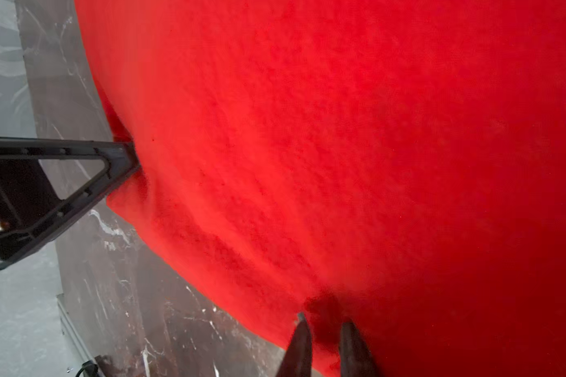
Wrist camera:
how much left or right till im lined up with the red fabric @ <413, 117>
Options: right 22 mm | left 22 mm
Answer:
right 22 mm
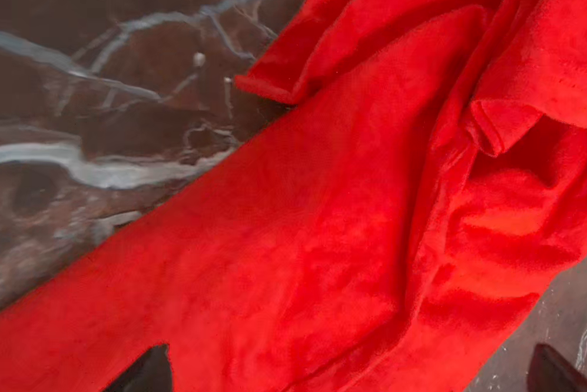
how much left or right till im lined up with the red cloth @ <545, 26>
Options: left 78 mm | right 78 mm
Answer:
right 78 mm
